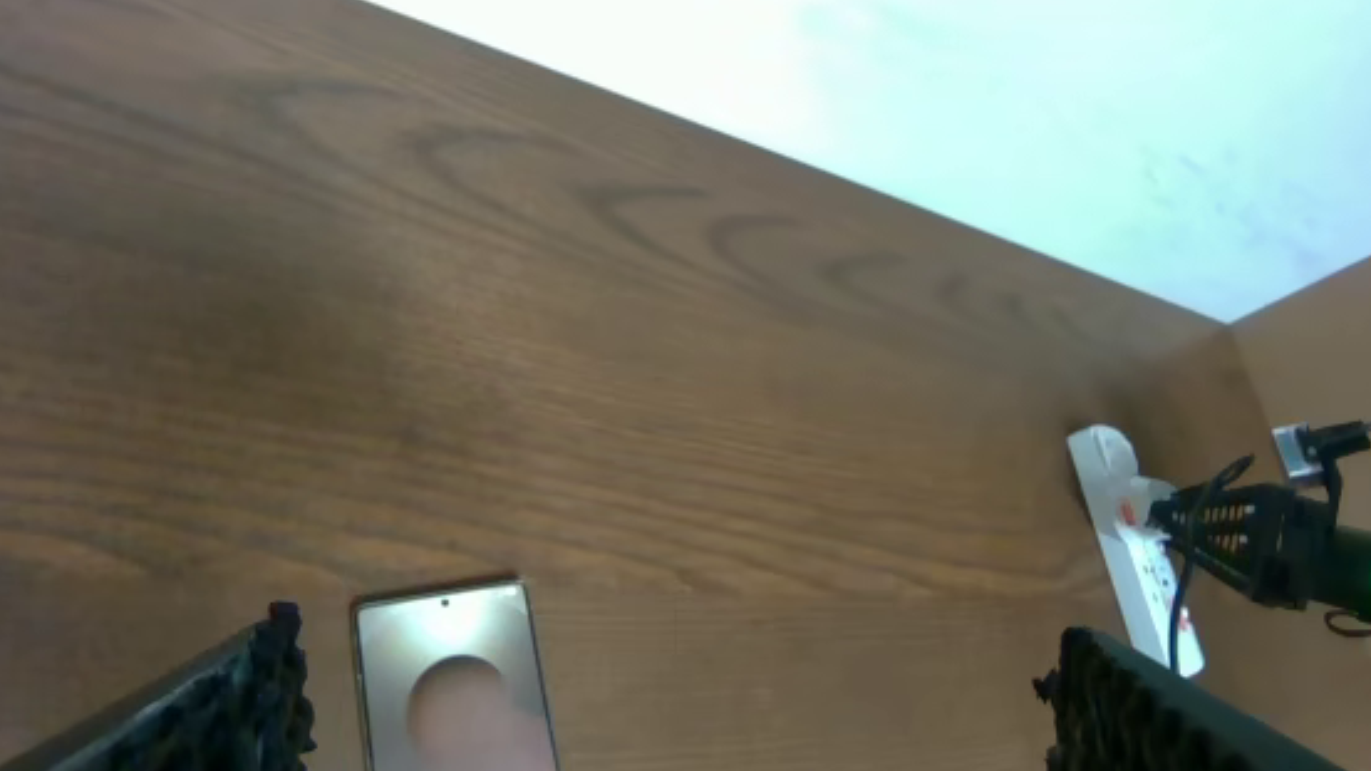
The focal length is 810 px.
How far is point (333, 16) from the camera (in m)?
0.47
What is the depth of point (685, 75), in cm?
57.6
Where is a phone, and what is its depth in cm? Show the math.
Position in the image: (459, 749)
Opposite edges: (362, 724), (547, 704)
Size in pixels = √((547 − 362)² + (724 − 704)²) = 186 px
Actual size ≈ 7.8 cm
Distance from the camera = focal length × actual size ÷ size in pixels = 810 × 7.8 ÷ 186 = 34.0 cm
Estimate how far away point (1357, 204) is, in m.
0.82
